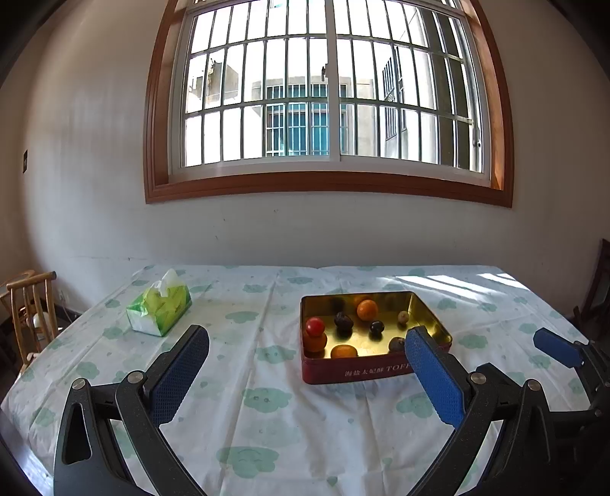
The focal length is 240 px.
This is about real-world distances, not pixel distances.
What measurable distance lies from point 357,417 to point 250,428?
0.13 metres

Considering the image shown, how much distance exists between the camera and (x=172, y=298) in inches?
16.94

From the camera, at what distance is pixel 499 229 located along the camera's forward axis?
0.74 metres

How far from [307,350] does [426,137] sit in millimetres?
1010

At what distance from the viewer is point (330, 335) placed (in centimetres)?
40.8

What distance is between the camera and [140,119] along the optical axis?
26.36 inches

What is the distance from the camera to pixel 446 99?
77.0cm

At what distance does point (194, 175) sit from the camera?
0.85 metres

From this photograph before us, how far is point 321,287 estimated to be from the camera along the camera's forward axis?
23.02 inches

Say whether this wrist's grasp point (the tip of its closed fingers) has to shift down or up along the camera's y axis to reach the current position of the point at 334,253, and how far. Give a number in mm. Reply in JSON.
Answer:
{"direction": "up", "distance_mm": 53}

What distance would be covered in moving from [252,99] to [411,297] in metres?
0.99

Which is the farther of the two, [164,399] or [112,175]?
[112,175]

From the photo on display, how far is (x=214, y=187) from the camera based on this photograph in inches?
29.97

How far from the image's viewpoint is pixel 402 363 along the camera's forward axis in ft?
0.96

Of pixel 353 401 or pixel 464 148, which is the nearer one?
pixel 353 401

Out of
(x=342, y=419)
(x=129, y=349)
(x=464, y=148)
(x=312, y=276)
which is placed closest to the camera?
(x=342, y=419)

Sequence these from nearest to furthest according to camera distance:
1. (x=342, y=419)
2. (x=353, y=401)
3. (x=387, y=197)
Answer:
(x=342, y=419)
(x=353, y=401)
(x=387, y=197)

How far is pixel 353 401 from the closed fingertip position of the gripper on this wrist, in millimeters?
217

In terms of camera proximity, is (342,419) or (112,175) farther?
(112,175)

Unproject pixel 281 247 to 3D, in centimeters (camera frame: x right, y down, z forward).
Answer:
(-8.7, -4.1, 82.5)

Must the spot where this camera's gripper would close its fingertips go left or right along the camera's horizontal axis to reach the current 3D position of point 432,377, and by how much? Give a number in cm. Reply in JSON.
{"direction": "right", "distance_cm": 5.2}

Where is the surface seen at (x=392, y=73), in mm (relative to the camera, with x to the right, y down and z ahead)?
(386, -831, 759)

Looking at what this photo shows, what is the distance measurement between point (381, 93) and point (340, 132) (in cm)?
29.7

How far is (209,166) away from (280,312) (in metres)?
0.70

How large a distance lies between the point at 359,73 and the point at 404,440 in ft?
3.87

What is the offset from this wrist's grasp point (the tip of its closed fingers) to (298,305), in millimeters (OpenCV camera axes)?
(-18, 68, 377)

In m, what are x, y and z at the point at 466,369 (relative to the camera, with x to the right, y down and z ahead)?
(0.262, 0.181, 0.287)
